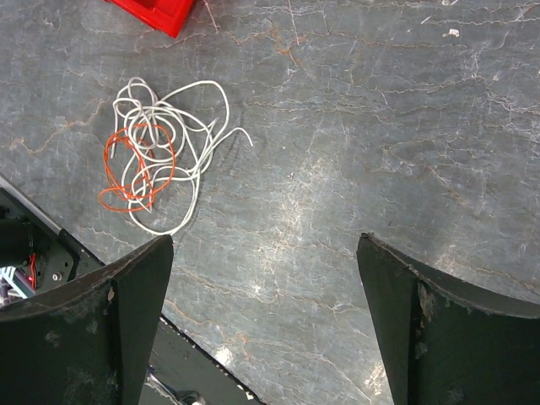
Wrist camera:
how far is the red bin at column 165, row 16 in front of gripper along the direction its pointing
about 24.7 cm
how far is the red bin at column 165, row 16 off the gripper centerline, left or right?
left: 9.0 cm
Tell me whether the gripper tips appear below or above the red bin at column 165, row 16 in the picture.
below
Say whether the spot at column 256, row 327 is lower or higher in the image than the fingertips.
lower
